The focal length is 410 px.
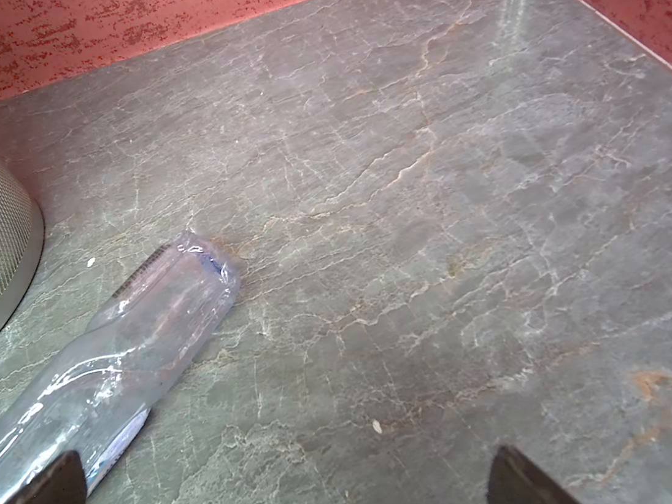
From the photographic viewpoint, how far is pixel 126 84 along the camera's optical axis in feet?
1.395

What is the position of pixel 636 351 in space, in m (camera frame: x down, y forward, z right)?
(0.045, 0.228, 0.146)

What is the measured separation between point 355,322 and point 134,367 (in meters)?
0.124

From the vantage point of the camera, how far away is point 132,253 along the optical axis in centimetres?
29.6

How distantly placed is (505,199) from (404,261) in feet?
0.258

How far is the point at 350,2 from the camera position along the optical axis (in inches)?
17.68

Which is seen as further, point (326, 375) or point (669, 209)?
point (669, 209)

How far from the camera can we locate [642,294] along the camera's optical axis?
0.243 metres

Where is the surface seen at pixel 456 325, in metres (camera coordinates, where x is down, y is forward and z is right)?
(0.037, 0.243, 0.065)

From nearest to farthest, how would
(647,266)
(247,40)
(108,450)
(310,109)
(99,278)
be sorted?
(108,450) → (647,266) → (99,278) → (310,109) → (247,40)

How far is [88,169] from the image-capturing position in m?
0.354

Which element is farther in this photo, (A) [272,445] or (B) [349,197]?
(B) [349,197]

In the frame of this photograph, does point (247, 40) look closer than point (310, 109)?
No

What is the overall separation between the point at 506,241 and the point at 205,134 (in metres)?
0.257

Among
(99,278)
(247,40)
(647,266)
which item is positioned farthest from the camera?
(247,40)

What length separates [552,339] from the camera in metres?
0.234

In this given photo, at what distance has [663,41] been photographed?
410mm

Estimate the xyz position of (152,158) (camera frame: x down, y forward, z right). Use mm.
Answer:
(-79, 352, -166)

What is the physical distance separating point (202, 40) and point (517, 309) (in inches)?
16.31

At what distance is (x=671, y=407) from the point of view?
0.213m

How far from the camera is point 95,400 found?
18.9cm

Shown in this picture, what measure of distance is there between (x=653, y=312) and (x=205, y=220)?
0.275 metres

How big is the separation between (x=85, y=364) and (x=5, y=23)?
0.443m
